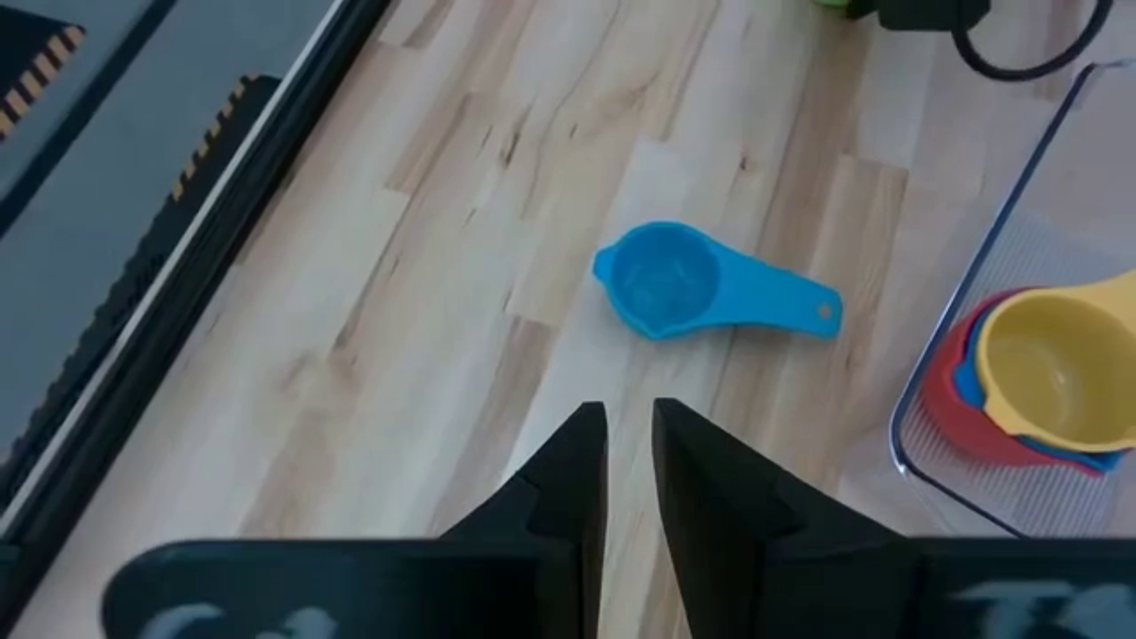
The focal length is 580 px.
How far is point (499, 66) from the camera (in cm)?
42.3
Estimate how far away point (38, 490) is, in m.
0.32
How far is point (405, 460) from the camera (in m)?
0.33
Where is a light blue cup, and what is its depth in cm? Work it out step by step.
Location: (684, 284)
Opposite edges: (600, 281), (808, 278)
Apparent size = sqrt((808 - 600)^2 + (281 - 278)^2) = 208 px
True size: about 11.7 cm
Distance from the camera = focal length * true size / apparent size = 580 * 11.7 / 208 = 32.6 cm
